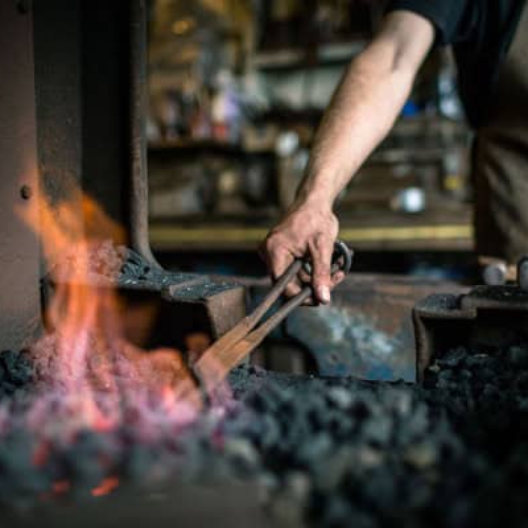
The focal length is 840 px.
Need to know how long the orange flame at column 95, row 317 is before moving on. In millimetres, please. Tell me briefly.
End to end, the orange flame at column 95, row 317 spans about 334 millimetres.
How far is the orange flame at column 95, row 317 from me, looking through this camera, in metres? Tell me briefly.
The camera is separated from the orange flame at column 95, row 317 by 0.93 metres.
